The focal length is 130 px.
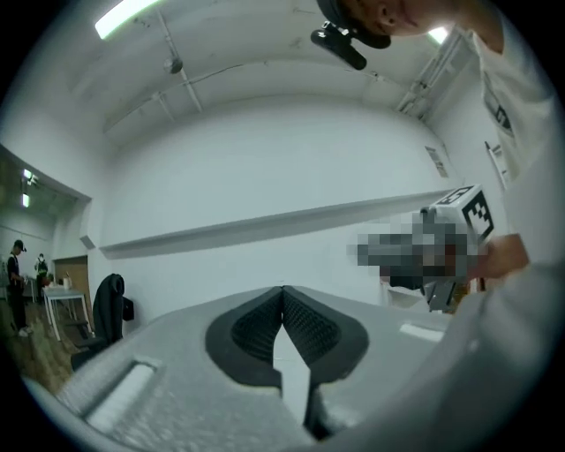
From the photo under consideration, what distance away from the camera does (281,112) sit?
51.06 inches

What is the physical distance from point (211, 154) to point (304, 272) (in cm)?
140.7

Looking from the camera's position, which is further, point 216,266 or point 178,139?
point 178,139

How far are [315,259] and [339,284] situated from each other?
300 millimetres

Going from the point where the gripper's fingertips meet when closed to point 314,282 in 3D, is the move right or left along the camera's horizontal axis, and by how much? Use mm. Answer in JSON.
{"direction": "right", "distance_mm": 254}

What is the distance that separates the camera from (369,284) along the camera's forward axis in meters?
0.991

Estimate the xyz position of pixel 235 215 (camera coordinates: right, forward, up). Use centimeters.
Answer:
(-36.3, 99.4, 6.3)

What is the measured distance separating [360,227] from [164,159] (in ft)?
7.301

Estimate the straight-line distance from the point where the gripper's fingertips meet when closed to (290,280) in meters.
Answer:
0.992

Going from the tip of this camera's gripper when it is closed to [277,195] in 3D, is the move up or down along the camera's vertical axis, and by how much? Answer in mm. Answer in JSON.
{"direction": "up", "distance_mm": 279}

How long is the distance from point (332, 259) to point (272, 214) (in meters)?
0.620

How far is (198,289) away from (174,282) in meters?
0.280

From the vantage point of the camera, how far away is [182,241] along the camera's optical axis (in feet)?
3.594

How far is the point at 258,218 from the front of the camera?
3.284 ft

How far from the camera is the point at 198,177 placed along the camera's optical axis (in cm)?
108.1

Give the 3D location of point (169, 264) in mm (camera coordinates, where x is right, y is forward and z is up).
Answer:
(-1088, 1036, -393)

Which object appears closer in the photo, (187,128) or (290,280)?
(290,280)

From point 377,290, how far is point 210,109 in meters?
2.872

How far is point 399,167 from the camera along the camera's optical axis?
3.812ft

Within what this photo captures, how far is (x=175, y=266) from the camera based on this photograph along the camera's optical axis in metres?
1.034

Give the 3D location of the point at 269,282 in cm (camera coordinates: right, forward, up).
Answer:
(-10.1, 101.4, -46.7)

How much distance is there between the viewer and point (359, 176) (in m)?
1.105

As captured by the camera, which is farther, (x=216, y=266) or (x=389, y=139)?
(x=389, y=139)

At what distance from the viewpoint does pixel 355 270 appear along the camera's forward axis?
1.028 metres

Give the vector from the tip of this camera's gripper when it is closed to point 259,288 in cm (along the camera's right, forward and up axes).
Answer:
(-19.4, 89.1, -46.5)
